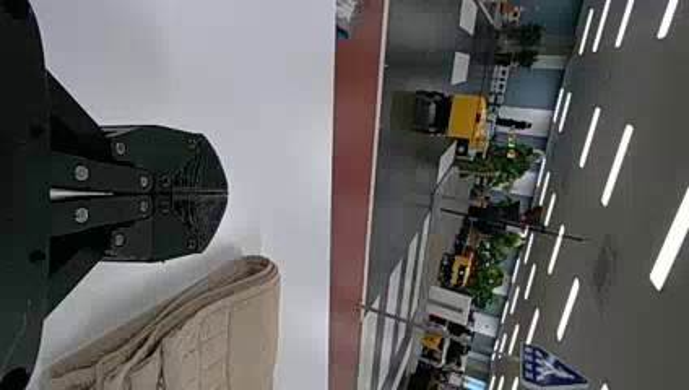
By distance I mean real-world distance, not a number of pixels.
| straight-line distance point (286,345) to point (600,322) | 18.3 feet |
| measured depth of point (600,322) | 15.2 feet |
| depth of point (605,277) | 15.8 feet |
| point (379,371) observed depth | 16.6 feet |
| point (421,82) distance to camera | 14.2 feet |
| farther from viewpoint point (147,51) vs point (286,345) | point (286,345) |
